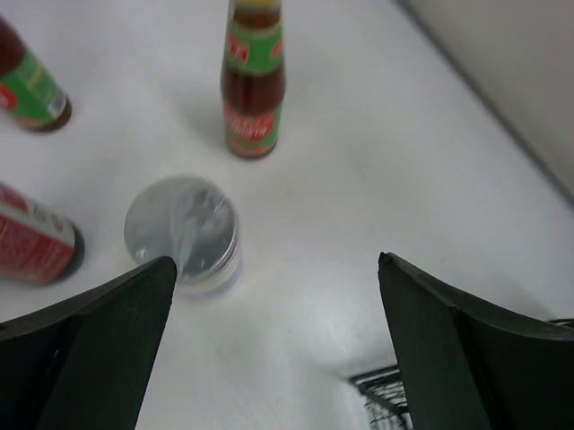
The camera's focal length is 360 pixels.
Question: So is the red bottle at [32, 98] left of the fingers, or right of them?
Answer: The red bottle at [32, 98] is positioned to the gripper's left.

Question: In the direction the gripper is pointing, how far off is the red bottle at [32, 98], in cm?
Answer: Depth-wise, along the approach, the red bottle at [32, 98] lies in front of the fingers by 18.9 cm.

